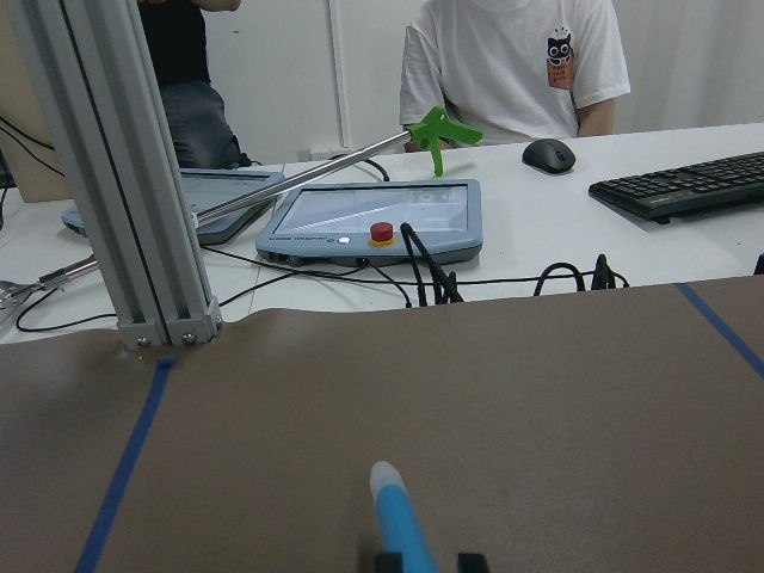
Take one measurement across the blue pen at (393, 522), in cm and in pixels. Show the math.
Physical size ≈ 1.6 cm
Edges: (379, 528), (415, 514)
Size in pixels = √((415 - 379)² + (528 - 514)²) = 39 px
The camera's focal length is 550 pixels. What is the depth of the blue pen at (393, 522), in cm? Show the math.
Depth = focal length × physical size / size in pixels = 550 × 1.6 / 39 = 22.6 cm
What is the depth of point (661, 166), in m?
0.936
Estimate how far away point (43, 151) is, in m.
0.932
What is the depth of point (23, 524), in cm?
29.1
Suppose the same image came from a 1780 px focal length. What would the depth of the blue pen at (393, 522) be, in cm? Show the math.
Depth = focal length × physical size / size in pixels = 1780 × 1.6 / 39 = 73.0 cm
